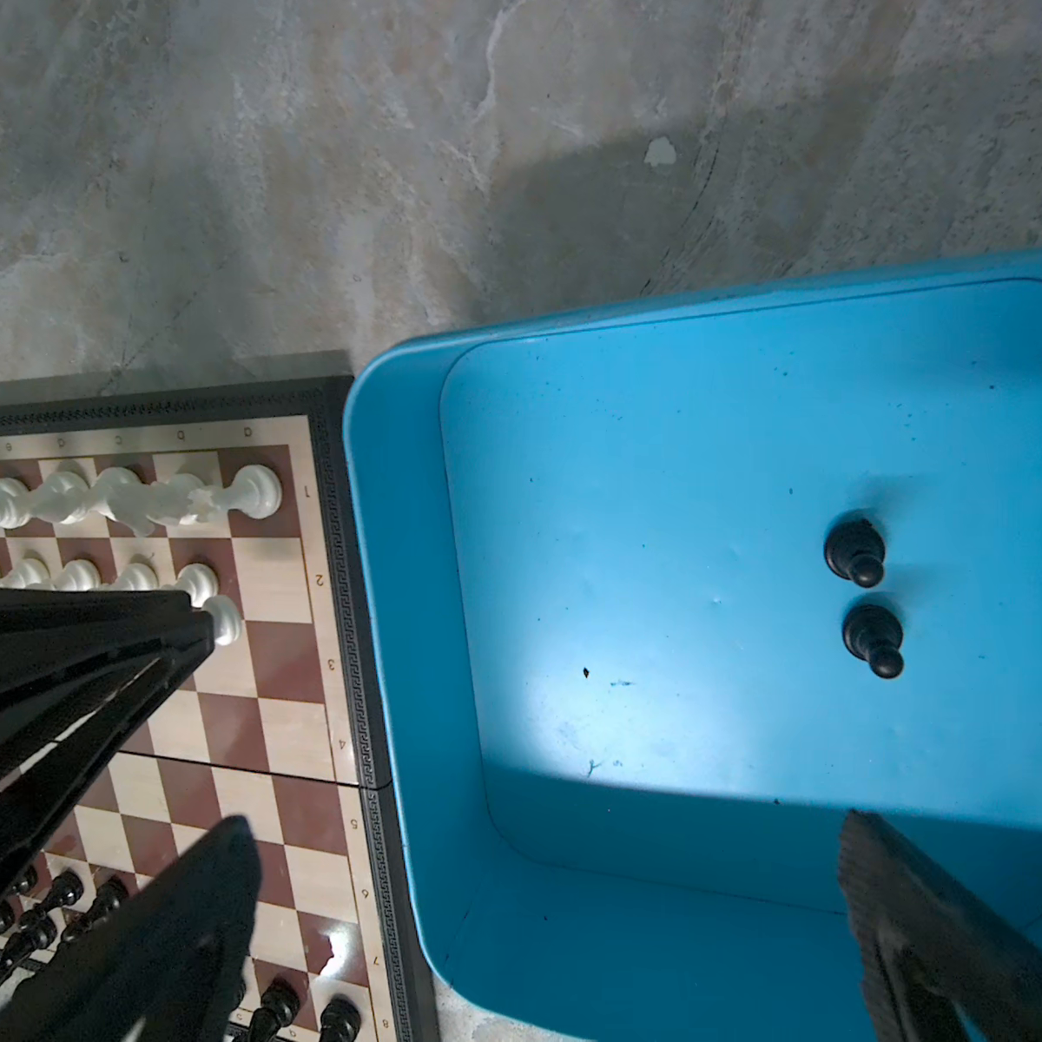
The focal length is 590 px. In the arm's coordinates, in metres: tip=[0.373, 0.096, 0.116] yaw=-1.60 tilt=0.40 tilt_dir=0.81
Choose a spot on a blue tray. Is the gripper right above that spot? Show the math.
Blue tray: pixel (611, 471)
Where the gripper would land: (634, 608)
Offset right in the image: about -0.008 m
Offset up in the image: about 0.043 m
Image right, in the arm's axes = (cos(yaw), sin(yaw)) = (cos(-1.60), sin(-1.60)) = (-0.029, -1.000)
Image up, in the arm's axes = (-sin(yaw), cos(yaw)) = (1.000, -0.029)
Move = offset right * image right + offset up * image up = -0.008 * (-0.029, -1.000) + 0.043 * (1.000, -0.029) = (0.043, 0.007) m
Target = tip + move = (0.373, 0.096) + (0.043, 0.007) = (0.416, 0.103) m
Distance to move = sqrt(0.043^2 + 0.007^2) = 0.044 m
Lined up (within 0.02 m)? 0.044 >= 0.02, so no
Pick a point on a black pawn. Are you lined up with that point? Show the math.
Black pawn: pixel (872, 631)
Where the gripper would land: (634, 608)
Offset right in the image: about 0.068 m
Offset up in the image: about 0.004 m
Image right, in the arm's axes = (cos(yaw), sin(yaw)) = (cos(-1.60), sin(-1.60)) = (-0.029, -1.000)
Image up, in the arm's axes = (-sin(yaw), cos(yaw)) = (1.000, -0.029)
Move = offset right * image right + offset up * image up = 0.068 * (-0.029, -1.000) + 0.004 * (1.000, -0.029) = (0.002, -0.068) m
Target = tip + move = (0.373, 0.096) + (0.002, -0.068) = (0.375, 0.028) m
Distance to move = sqrt(0.002^2 + (-0.068)^2) = 0.068 m
Lined up (within 0.02 m)? 0.068 >= 0.02, so no
